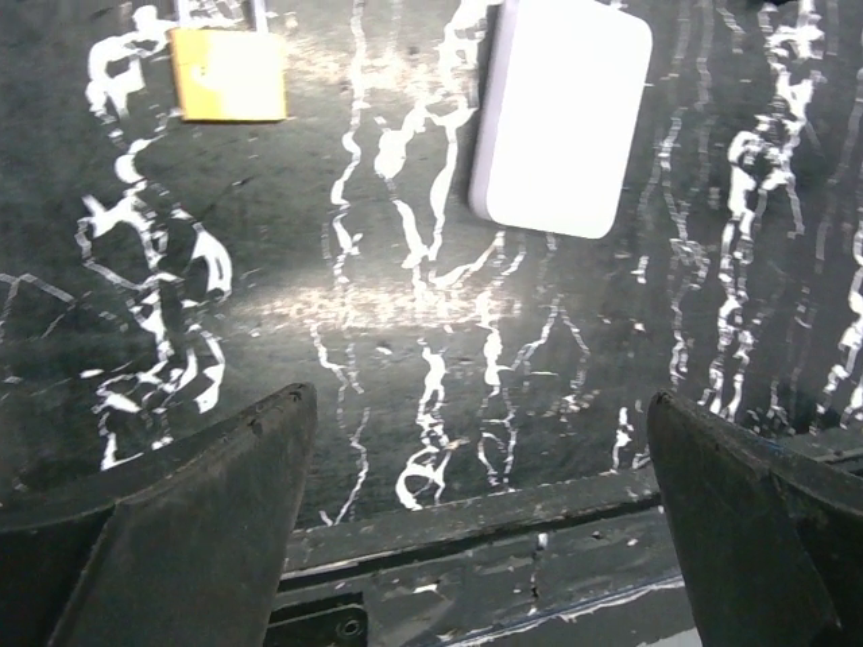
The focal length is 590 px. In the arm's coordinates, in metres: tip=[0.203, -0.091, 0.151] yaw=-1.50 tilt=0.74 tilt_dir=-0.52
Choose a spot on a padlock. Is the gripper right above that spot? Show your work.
Padlock: pixel (227, 61)
Spot straight below the gripper: (345, 291)
Error right in the picture ≈ -0.041 m
Error up in the picture ≈ 0.094 m
Picture right, in the arm's axes = (cos(yaw), sin(yaw)) = (cos(-1.50), sin(-1.50)) = (0.071, -0.997)
Picture up, in the arm's axes = (-sin(yaw), cos(yaw)) = (0.997, 0.071)
Move = error right × picture right + error up × picture up = -0.041 × (0.071, -0.997) + 0.094 × (0.997, 0.071) = (0.091, 0.048) m
New position = tip + move = (0.203, -0.091) + (0.091, 0.048) = (0.294, -0.043) m
Distance to move = √(0.091² + 0.048²) = 0.103 m
Lined up (within 0.02 m)? 0.103 ≥ 0.02, so no
